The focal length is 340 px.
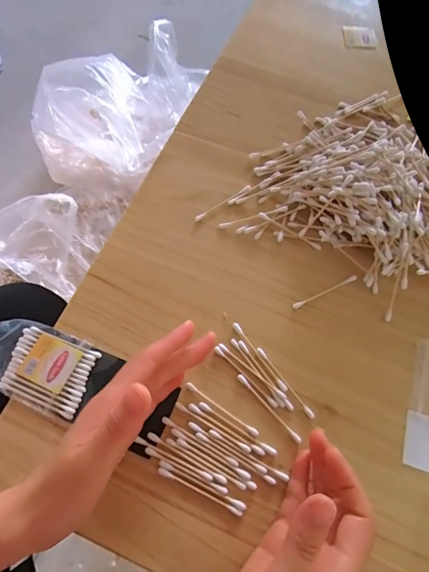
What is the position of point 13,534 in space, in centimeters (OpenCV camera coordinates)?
(-11.4, 14.1, 19.4)

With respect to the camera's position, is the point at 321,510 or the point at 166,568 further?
the point at 166,568

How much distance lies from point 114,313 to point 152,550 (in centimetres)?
19.0

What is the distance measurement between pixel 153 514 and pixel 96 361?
129 mm

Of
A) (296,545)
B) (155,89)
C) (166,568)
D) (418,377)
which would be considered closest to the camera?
(296,545)

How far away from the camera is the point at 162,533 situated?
0.259 metres

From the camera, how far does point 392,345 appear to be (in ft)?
1.015

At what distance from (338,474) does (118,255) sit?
0.857ft

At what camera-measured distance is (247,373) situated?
29.8cm

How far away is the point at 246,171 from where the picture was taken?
1.251ft

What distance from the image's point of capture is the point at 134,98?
789 mm

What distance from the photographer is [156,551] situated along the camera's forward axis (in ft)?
0.831

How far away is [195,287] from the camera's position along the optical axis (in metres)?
0.330

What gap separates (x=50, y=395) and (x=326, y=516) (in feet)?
0.739

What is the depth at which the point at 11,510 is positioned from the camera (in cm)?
20.0

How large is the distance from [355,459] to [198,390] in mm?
139

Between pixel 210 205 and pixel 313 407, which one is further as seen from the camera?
pixel 210 205

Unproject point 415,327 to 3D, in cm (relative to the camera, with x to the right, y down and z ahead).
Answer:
(18.5, 3.9, 31.3)

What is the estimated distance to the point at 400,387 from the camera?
0.973 ft

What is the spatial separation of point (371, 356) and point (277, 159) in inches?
8.98

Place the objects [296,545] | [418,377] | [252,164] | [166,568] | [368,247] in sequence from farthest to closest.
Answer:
[252,164], [368,247], [418,377], [166,568], [296,545]

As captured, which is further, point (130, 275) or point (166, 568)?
point (130, 275)

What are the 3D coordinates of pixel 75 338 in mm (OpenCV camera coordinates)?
(-125, 48, 307)
